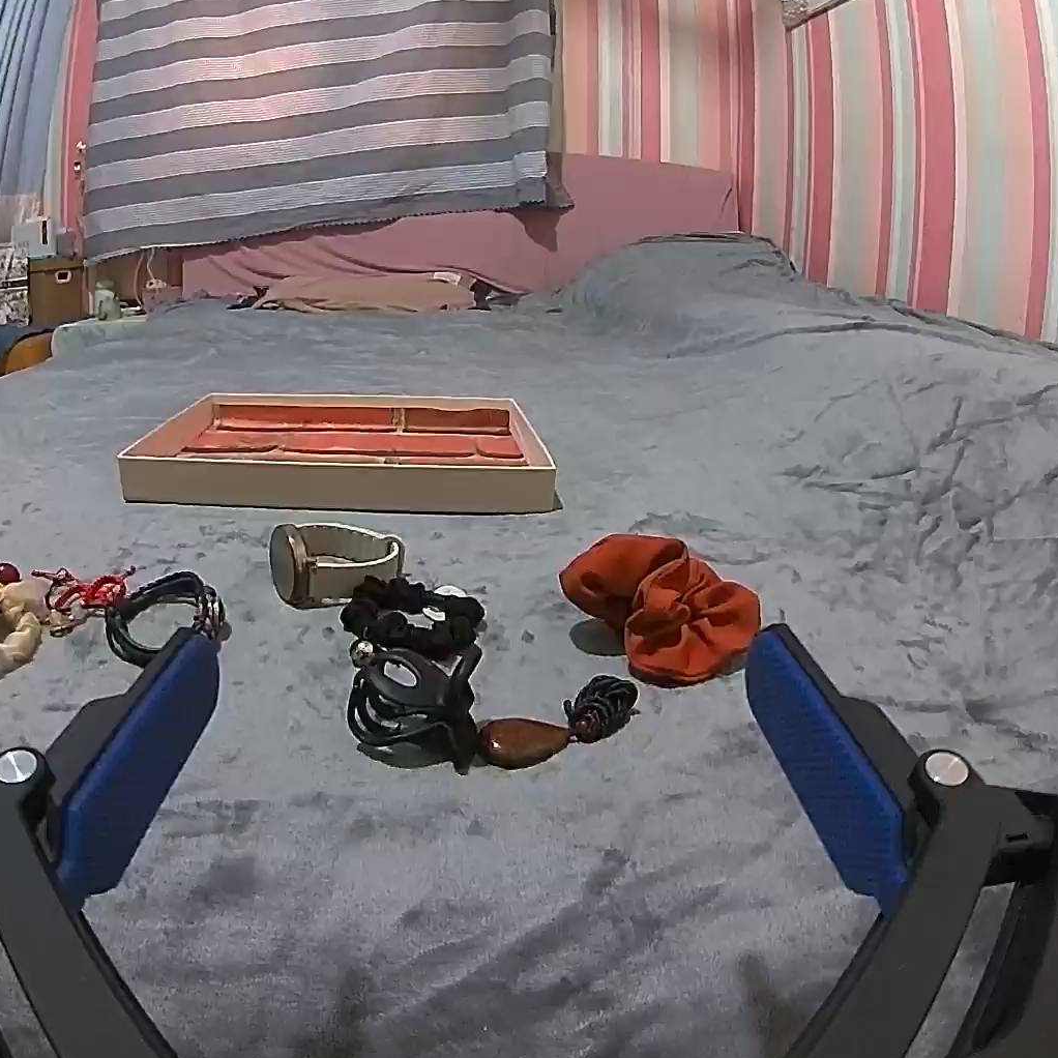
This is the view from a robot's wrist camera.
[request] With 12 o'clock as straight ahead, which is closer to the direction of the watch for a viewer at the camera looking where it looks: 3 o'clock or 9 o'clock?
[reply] 9 o'clock
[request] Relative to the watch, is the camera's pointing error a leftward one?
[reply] no
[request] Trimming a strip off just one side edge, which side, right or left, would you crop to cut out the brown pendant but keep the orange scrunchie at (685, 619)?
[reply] left
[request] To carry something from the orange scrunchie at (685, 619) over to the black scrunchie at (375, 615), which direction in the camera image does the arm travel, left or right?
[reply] left
